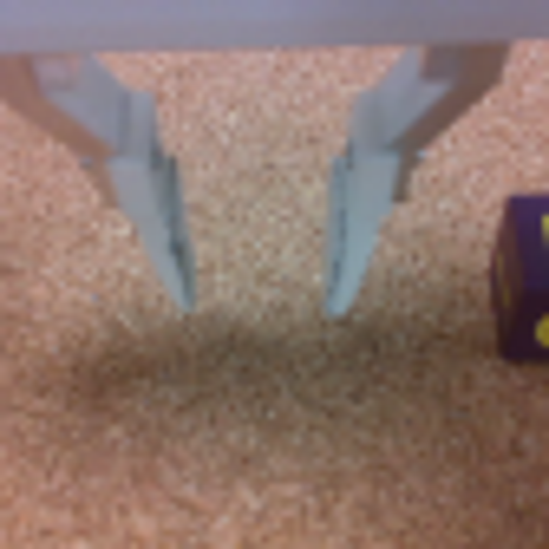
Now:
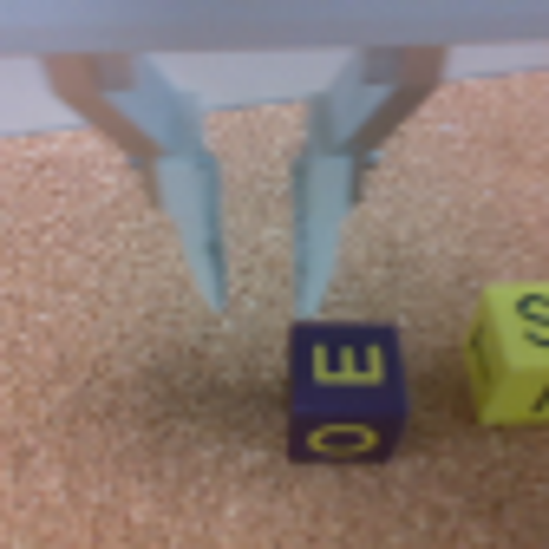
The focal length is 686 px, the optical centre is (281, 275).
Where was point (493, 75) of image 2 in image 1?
out of view
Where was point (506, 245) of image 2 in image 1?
out of view
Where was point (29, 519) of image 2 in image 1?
out of view
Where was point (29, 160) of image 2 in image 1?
out of view
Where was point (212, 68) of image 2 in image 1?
out of view
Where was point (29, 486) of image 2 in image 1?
out of view
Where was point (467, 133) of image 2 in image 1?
out of view
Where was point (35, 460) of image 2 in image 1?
out of view
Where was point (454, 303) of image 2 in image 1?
out of view
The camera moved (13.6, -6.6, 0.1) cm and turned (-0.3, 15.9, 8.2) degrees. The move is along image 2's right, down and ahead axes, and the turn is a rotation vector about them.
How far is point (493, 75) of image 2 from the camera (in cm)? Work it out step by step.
Match in image 1: out of view, so can't triangulate
Depth by eye ≈ 38.1 cm
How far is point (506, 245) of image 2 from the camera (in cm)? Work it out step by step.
Match in image 1: out of view, so can't triangulate
Depth by eye ≈ 29.8 cm
